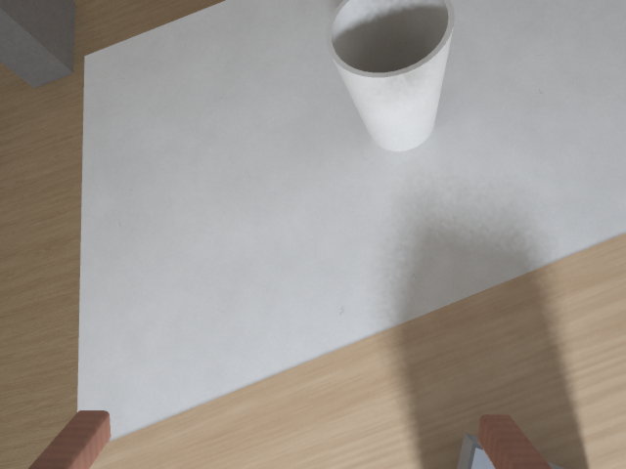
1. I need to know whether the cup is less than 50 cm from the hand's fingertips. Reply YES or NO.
YES.
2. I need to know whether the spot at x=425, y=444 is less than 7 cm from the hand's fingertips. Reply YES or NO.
NO.
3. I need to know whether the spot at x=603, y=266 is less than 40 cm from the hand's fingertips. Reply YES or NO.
YES.
